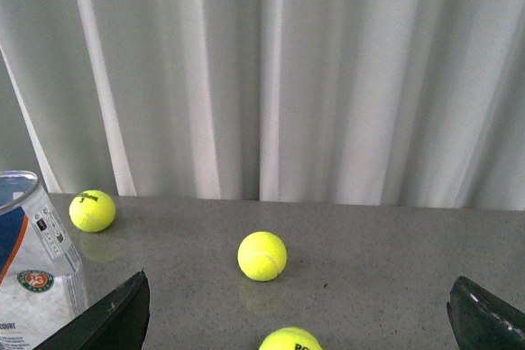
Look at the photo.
Laterally, the can @ x=24, y=263 lies away from the gripper tips by 17.8 cm to the left.
The remaining forward travel before the fingers are even with the can @ x=24, y=263 is 12.1 cm.
